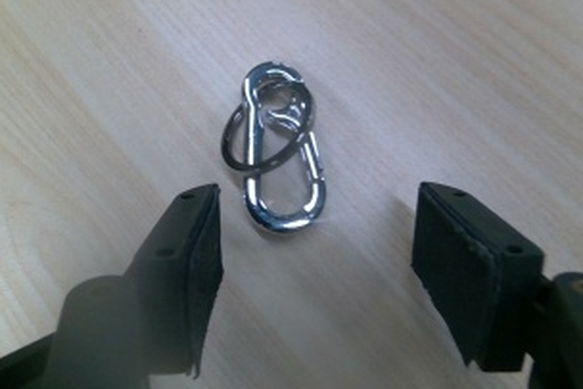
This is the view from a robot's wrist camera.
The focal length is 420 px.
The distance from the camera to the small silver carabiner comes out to 120 mm.
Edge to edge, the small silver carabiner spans 27 mm.
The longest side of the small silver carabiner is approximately 47 mm.
